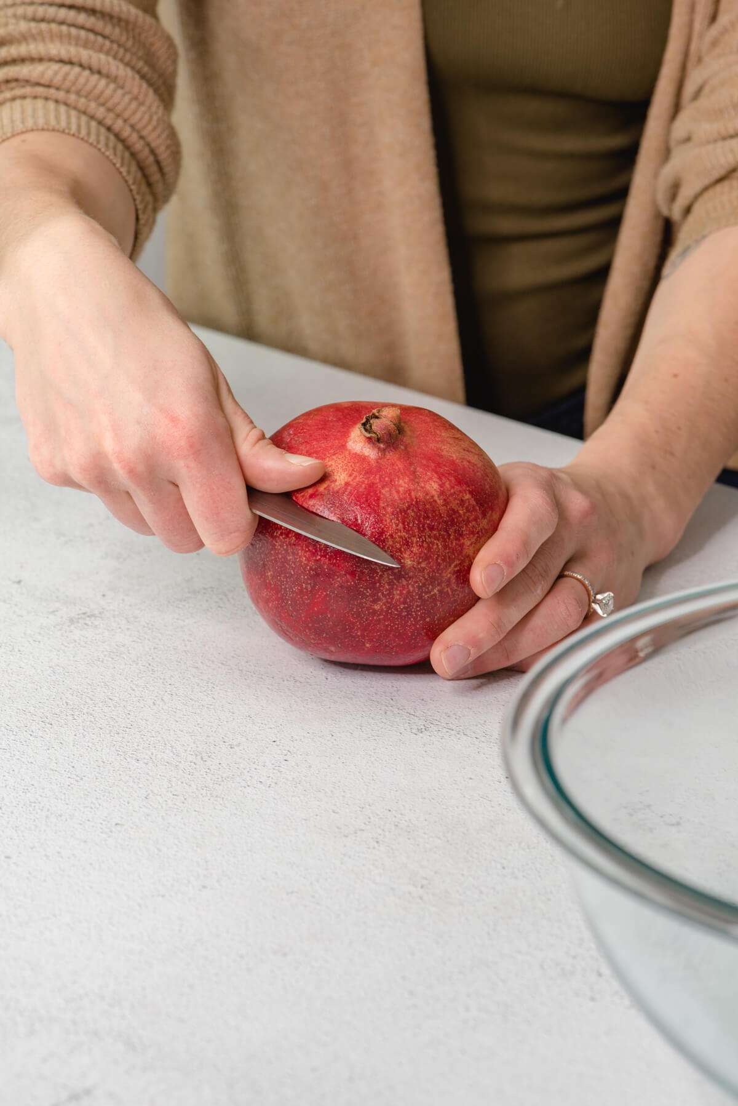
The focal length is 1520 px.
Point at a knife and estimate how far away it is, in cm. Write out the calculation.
Pixel: (314, 525)
Edge pixels: (247, 490), (398, 564)
Apparent span = √((398 - 247)² + (564 - 490)²) = 168 px
Physical span ≈ 6.2 cm
Distance = focal length × physical span / apparent span = 1520 × 6.2 / 168 = 56.1 cm
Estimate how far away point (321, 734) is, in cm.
56.1
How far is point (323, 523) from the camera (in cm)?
56.0
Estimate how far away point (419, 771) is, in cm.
54.2
